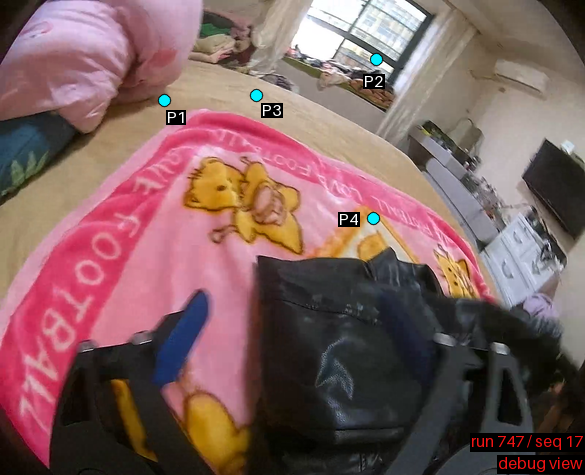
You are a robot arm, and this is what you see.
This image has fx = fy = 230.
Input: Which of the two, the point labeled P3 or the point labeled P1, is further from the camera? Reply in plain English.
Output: Between the point labeled P3 and the point labeled P1, the object deeper in the scene is the point labeled P3.
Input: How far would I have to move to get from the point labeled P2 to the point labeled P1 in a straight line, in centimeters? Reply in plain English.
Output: The estimated distance from the point labeled P1 to the point labeled P2 is 322.8 cm.
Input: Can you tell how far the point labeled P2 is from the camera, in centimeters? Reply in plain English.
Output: The distance from the camera to the point labeled P2 is 236.8 cm.
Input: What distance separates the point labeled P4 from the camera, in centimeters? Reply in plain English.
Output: The scene depth at the point labeled P4 is 48.3 cm.
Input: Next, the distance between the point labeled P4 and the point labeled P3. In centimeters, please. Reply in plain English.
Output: The Euclidean distance from the point labeled P4 to the point labeled P3 measures 83.5 cm.
